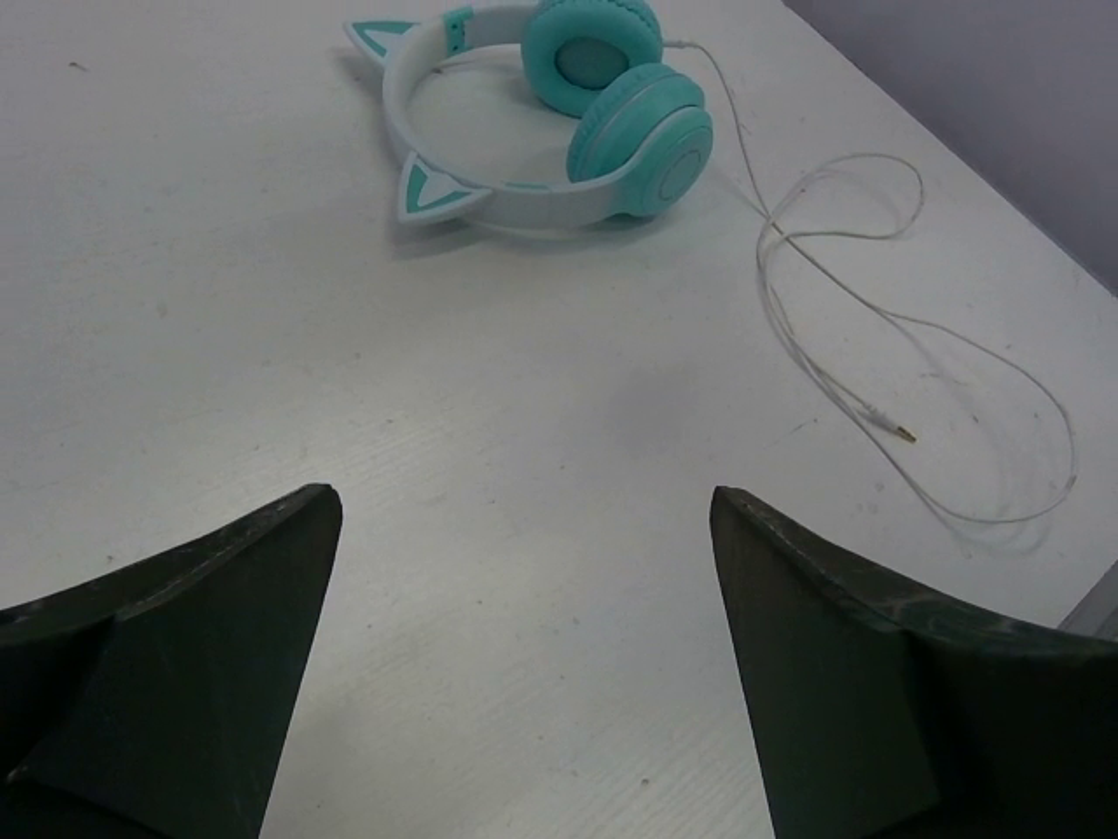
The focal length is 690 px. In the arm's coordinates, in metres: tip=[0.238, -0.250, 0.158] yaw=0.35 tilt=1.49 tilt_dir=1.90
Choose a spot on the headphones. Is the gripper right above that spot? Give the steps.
Headphones: at (638, 149)
Going straight down, the gripper lands at: (432, 672)
Gap right in the picture ≈ 0.074 m
Gap up in the picture ≈ 0.262 m
Picture right, in the arm's axes = (cos(yaw), sin(yaw)) = (cos(0.35), sin(0.35)) = (0.939, 0.343)
Picture up, in the arm's axes = (-sin(yaw), cos(yaw)) = (-0.343, 0.939)
Move = gap right × picture right + gap up × picture up = 0.074 × (0.939, 0.343) + 0.262 × (-0.343, 0.939) = (-0.020, 0.271) m
New position = tip + move = (0.238, -0.250) + (-0.020, 0.271) = (0.218, 0.021) m
Length of the move = √((-0.020)² + 0.271²) = 0.272 m
Lined up (within 0.02 m)? 0.272 ≥ 0.02, so no
